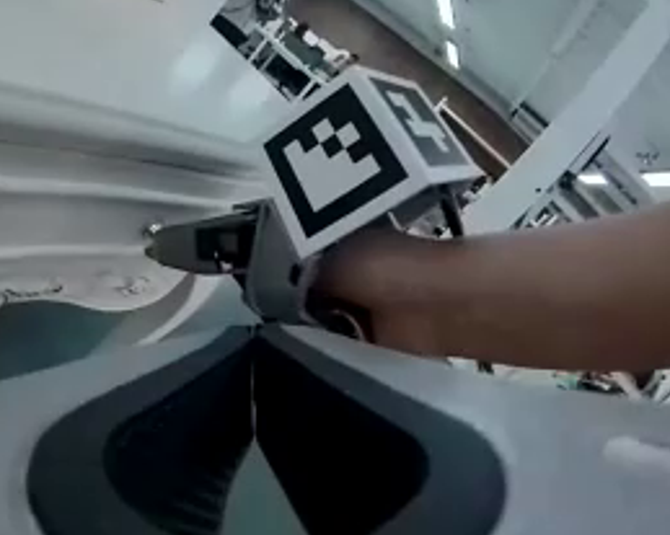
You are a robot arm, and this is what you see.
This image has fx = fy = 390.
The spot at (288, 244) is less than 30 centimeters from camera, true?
Yep.

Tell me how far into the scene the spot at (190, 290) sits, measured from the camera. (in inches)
22.5 inches.

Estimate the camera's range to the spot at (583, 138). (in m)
2.028 meters.

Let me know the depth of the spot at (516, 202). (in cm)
221.2 centimeters.

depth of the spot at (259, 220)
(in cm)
17.9 centimeters.

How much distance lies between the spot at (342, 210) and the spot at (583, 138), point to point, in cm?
243.5 centimeters.

